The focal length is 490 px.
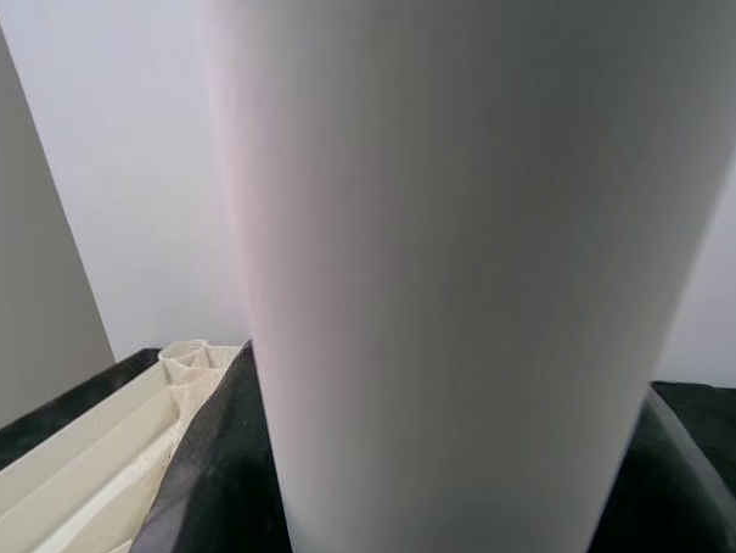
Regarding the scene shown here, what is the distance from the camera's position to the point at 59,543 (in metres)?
0.335

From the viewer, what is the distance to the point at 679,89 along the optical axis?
4.1 centimetres

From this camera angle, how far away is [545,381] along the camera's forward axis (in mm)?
52

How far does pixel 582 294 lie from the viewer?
4.8 centimetres

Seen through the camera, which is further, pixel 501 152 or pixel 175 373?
pixel 175 373

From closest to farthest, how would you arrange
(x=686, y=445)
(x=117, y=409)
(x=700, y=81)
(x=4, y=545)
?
(x=700, y=81) → (x=686, y=445) → (x=4, y=545) → (x=117, y=409)

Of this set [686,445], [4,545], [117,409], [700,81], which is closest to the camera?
[700,81]

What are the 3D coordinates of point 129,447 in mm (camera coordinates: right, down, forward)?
(-215, 154, 443)

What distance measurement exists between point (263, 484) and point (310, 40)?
50 millimetres

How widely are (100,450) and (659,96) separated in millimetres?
508

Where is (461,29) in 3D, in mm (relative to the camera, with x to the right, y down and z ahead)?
(7, -19, 38)

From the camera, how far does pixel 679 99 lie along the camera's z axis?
41 millimetres

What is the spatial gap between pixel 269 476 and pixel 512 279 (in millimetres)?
38

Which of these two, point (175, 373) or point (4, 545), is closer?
point (4, 545)

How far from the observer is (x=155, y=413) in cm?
49.2

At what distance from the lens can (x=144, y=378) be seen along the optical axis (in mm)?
522

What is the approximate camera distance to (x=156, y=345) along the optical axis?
653mm

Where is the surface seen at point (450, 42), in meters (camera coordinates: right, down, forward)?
(0.007, -0.018, 0.039)

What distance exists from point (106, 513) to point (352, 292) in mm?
407

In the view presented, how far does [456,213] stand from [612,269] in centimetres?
1.6

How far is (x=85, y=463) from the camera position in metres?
0.423

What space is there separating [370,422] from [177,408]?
19.47 inches

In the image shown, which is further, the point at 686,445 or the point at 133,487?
the point at 133,487
